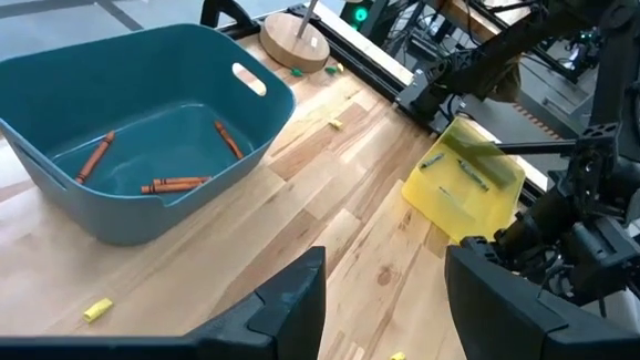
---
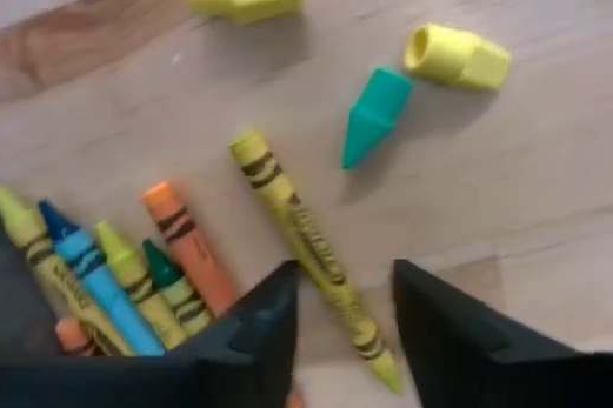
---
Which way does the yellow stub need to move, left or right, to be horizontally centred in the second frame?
left
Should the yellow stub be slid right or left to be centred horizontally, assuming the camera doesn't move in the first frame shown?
right
